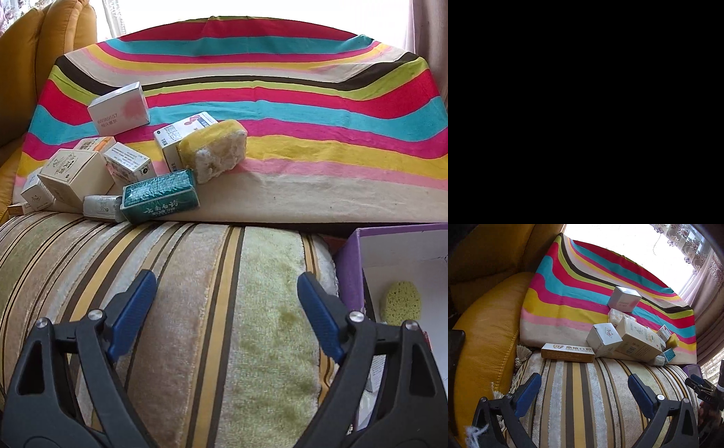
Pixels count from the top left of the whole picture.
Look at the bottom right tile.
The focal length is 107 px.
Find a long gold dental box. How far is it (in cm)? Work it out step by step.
Position in the image: (568, 353)
Endpoints: (540, 350), (595, 355)
Apparent span = sqrt((595 - 540)**2 + (355 - 350)**2) = 55 px
Real span ~ 7.8 cm
Depth = focal length * real span / apparent span = 107 * 7.8 / 55 = 15.2 cm
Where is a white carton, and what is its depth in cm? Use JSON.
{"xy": [603, 339], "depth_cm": 15.4}
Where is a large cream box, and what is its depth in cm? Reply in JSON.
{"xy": [639, 339], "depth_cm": 16.6}
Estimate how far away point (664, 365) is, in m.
0.225
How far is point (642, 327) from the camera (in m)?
0.187
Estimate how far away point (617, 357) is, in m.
0.201
